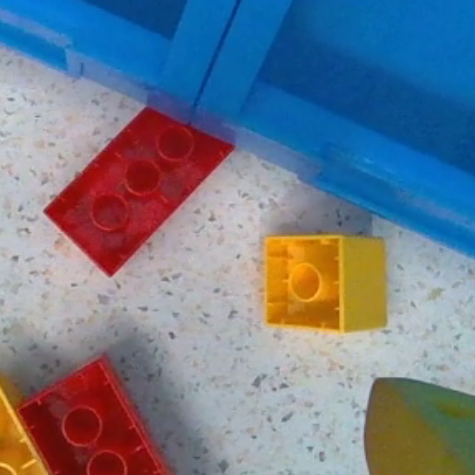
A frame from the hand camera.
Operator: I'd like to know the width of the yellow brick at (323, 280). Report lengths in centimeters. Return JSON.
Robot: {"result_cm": 4.1}
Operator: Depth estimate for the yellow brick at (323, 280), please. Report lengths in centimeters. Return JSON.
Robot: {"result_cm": 21.4}
